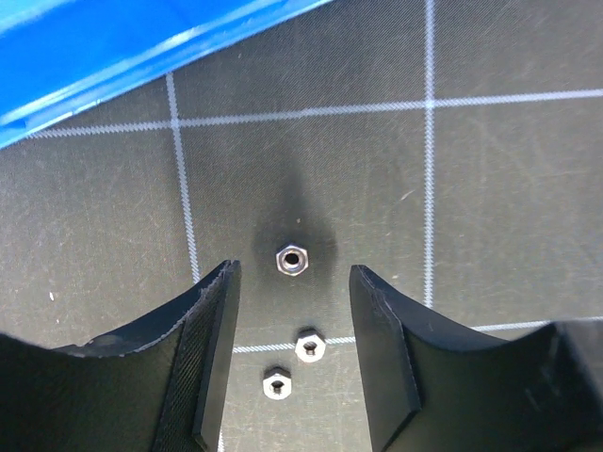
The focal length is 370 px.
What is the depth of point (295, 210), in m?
0.167
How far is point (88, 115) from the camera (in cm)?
15.5
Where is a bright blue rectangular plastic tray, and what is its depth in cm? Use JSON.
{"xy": [72, 54], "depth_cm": 14.5}
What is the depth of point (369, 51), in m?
0.153
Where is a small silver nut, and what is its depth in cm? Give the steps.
Location: (292, 258)
Endpoints: (276, 259), (308, 259)
Size in pixels = 308 - 276 = 32 px
Physical size ≈ 1.5 cm
Distance from the camera = focal length × physical size / size in pixels = 370 × 1.5 / 32 = 17.3 cm
